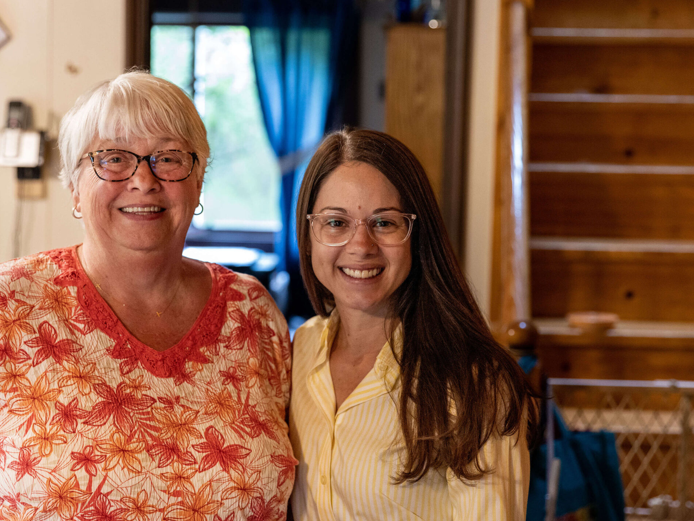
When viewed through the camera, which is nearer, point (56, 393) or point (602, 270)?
point (56, 393)

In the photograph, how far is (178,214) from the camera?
1327 millimetres

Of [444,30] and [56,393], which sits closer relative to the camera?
[56,393]

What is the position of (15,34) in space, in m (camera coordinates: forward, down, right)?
(2.77, -0.81, -1.19)

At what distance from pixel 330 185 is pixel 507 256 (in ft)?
3.82

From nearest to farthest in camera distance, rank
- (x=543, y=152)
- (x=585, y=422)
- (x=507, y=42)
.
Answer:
(x=585, y=422) → (x=507, y=42) → (x=543, y=152)

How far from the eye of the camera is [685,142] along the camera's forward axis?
332 cm

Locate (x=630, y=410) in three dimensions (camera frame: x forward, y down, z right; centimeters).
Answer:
(255, 48, 91)

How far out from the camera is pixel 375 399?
127 centimetres

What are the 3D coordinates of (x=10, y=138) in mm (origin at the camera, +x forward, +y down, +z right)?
(2740, -431, -1193)

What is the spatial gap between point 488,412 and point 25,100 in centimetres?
227

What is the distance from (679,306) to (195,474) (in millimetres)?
2291

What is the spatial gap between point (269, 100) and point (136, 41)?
4.85m

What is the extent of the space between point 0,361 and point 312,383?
52cm

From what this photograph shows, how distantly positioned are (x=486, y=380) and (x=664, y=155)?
2476 millimetres

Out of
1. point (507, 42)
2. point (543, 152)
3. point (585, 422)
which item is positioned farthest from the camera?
point (543, 152)

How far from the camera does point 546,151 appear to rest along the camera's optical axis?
11.0ft

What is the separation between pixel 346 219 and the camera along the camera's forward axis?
1269 mm

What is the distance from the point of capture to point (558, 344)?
2.68 m

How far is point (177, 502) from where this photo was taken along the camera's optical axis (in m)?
1.20

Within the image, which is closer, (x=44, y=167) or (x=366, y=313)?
(x=366, y=313)

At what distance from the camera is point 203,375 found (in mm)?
1317

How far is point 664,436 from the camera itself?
8.05ft
